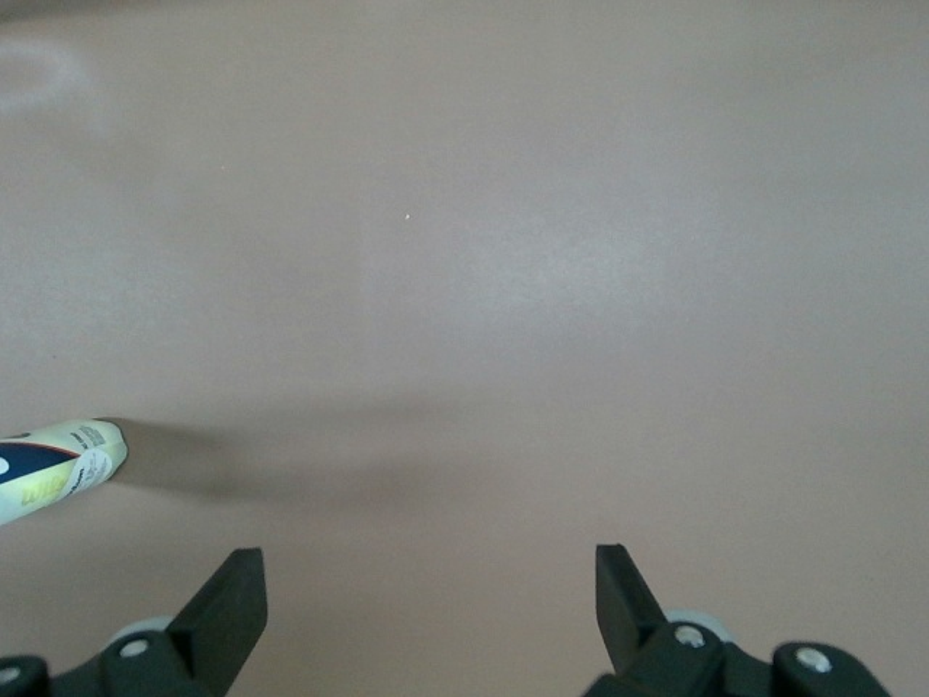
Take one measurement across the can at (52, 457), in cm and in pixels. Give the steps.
True span: about 7.0 cm
Endpoints: (41, 428), (68, 496)
Span in the image = sqrt((68 - 41)^2 + (496 - 428)^2) = 73 px
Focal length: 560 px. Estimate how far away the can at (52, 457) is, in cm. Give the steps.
Distance from the camera = focal length * true span / span in the image = 560 * 7.0 / 73 = 53.7 cm
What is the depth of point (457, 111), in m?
0.606
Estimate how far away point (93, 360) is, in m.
0.621
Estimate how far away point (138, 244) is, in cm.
61.5
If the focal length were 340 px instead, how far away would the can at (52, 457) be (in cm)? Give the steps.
Distance from the camera = focal length * true span / span in the image = 340 * 7.0 / 73 = 32.6 cm
